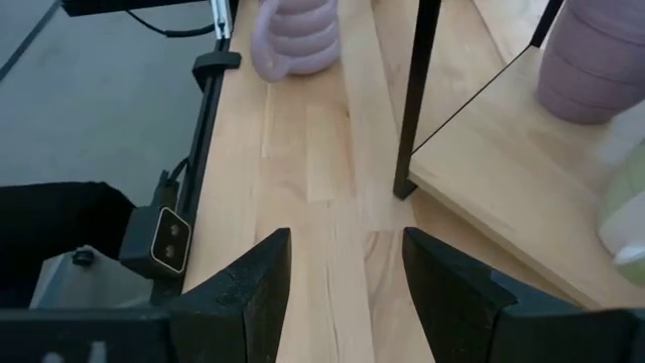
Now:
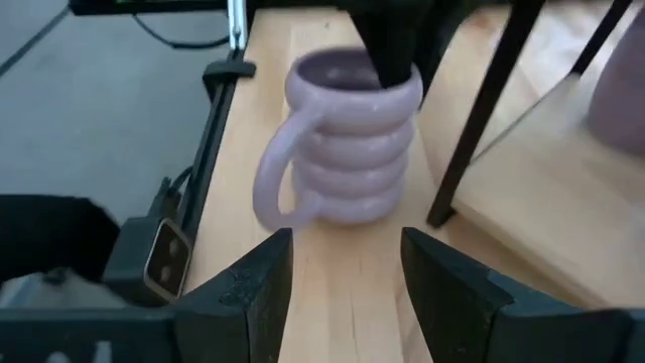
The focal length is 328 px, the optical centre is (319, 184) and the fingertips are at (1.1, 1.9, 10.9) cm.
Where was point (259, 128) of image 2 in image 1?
[246, 119]
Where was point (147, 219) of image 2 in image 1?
[150, 208]
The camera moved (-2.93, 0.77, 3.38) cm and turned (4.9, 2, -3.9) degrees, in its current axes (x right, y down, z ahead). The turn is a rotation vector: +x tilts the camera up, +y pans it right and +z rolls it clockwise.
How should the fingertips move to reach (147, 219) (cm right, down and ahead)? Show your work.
Same point in image 1: (150, 208)
Lens distortion: small
Without the rotation = (150, 208) rotated by (-4.9, -2, 3.9) degrees = (131, 225)
Parallax in x = 131 - 147 = -16 px
Pixels from centre = 131 - 319 = -188 px
Depth = (focal length * move right - pixels from centre * move ahead) / parallax = (328 * (-2.93) - (-188) * 3.38) / (-16) = (-961.04 - (-635.44)) / (-16) = -325.6 / (-16) = 20.4 cm
Right of the camera = (x - centre x) * depth / focal length = (147 - 319) * 20.4 / 328 = -10.7 cm
Down from the camera = (y - centre y) * depth / focal length = (219 - 184) * 20.4 / 328 = 2.2 cm
Offset = (right, down, depth) - fingertips = (-10.7, 2.2, 20.4) - (1.1, 1.9, 10.9) = (-11.8, 0.3, 9.5) cm
Would closing now pinch that exact spot? no
